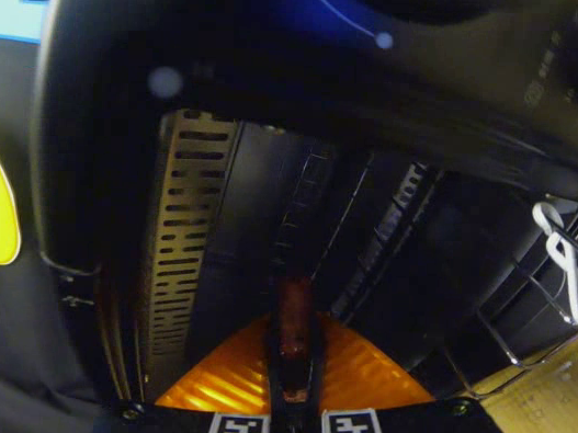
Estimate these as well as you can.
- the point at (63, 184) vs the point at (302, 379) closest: the point at (63, 184)
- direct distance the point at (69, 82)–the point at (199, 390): 0.090 meters
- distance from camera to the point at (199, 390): 0.086 meters
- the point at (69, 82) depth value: 0.039 meters
